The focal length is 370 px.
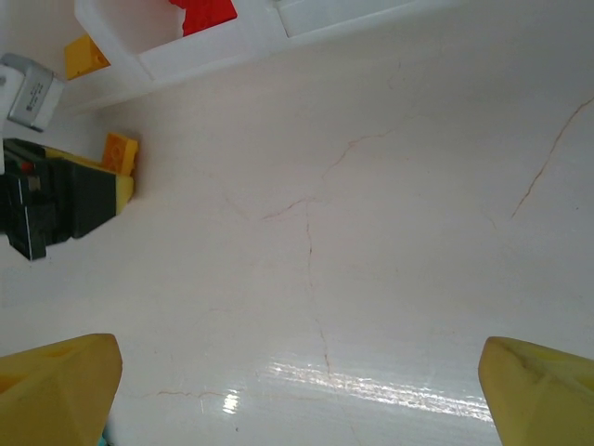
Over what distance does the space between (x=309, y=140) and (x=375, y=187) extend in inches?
2.27

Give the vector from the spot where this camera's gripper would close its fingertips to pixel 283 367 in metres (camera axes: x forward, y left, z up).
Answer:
(0.167, 0.010, -0.070)

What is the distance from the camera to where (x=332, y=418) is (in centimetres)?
24.3

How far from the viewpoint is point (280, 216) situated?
263 mm

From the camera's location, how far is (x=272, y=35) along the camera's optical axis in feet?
0.731

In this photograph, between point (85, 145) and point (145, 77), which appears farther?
point (85, 145)

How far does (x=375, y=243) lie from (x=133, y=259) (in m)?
0.230

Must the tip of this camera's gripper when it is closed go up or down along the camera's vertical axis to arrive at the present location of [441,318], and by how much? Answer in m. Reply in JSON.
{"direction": "down", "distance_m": 0.022}

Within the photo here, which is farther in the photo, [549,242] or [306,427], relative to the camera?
[306,427]

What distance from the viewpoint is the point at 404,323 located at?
221 mm

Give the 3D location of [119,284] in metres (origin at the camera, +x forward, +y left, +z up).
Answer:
(0.348, 0.169, -0.059)

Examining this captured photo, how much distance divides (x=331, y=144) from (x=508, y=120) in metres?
0.103

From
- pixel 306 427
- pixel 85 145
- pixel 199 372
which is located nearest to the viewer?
pixel 306 427

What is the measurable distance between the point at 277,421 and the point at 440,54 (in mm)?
267

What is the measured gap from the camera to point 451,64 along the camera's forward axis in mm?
210

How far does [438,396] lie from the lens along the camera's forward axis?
21.2cm

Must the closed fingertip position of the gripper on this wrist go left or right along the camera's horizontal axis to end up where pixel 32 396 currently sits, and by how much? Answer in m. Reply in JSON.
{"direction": "left", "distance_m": 0.049}

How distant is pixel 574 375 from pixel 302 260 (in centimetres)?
19.1

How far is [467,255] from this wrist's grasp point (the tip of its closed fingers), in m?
0.148

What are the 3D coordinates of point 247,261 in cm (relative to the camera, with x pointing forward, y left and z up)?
(27.7, 3.6, -2.9)

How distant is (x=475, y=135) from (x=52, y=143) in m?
0.428

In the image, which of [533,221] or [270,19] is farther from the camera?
[270,19]

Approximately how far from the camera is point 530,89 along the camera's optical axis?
0.192 m

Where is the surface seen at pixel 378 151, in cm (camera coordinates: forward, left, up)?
(23.0, -5.2, 4.5)

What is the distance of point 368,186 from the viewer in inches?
9.15

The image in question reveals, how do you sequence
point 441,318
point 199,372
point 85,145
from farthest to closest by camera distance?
1. point 85,145
2. point 199,372
3. point 441,318

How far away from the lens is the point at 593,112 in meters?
0.179
